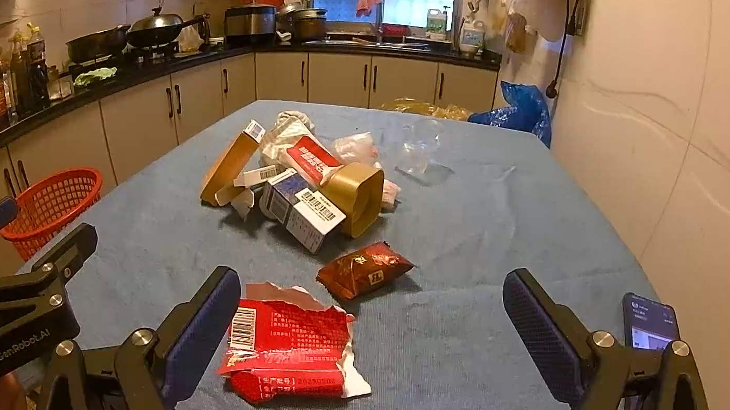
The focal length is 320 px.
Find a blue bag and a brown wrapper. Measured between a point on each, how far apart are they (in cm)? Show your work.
Blue bag: at (529, 115), depth ~ 90.9 cm
Brown wrapper: at (367, 269), depth ~ 24.1 cm
Offset in the image plane ~ 56.9 cm
Depth offset = 90.9 - 24.1 = 66.8 cm
Straight-line distance = sqrt(offset in the image plane**2 + depth offset**2) = sqrt(56.9**2 + 66.8**2) = 87.7 cm
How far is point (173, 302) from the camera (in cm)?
21.1
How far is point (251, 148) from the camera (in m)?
0.32
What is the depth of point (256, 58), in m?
1.77
